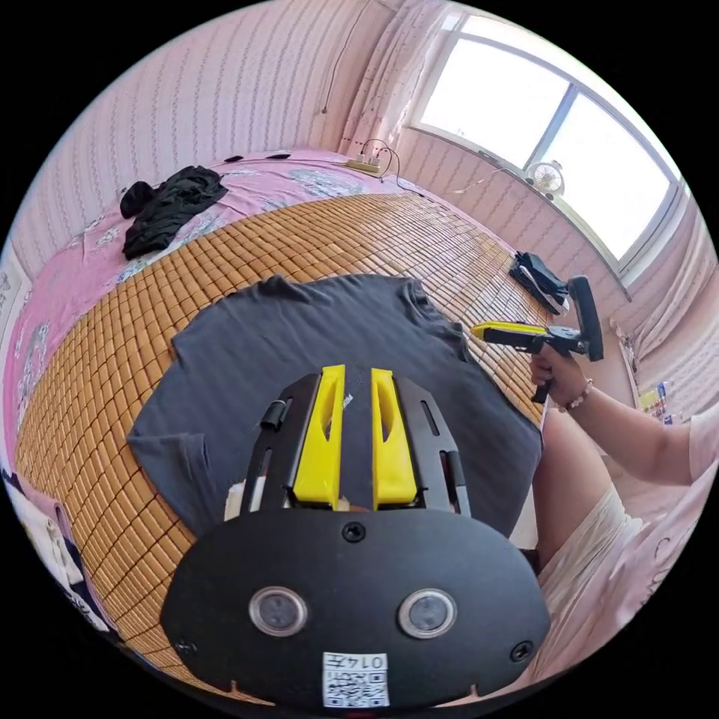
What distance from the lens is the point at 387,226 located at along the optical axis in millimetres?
531

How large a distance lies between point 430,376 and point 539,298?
0.658m

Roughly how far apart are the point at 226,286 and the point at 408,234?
1.650 ft

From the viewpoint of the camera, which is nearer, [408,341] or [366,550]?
[366,550]

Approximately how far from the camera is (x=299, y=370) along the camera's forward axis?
267mm

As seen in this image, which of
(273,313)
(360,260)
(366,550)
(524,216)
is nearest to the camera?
(366,550)

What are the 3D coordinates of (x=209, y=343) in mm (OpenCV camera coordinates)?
(-214, -31, 247)

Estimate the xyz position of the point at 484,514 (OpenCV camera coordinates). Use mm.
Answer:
(172, 212, 226)

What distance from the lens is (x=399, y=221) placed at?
0.572m

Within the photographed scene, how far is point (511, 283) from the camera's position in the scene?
581 mm

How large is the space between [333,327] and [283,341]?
7.9 cm

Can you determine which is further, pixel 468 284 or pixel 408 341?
pixel 468 284

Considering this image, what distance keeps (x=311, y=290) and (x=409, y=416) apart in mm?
299

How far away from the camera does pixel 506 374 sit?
0.365m

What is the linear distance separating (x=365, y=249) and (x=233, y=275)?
0.944ft

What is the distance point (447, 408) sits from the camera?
0.292 m

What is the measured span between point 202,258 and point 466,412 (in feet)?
1.873

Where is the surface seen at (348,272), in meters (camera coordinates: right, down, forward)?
(-0.029, -0.180, 0.387)

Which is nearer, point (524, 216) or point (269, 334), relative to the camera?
point (269, 334)

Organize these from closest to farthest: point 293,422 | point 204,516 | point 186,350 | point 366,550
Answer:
point 366,550 < point 293,422 < point 204,516 < point 186,350

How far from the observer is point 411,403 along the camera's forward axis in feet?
0.309

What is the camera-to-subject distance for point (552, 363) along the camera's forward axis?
24.1 centimetres

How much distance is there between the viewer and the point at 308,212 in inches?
18.93
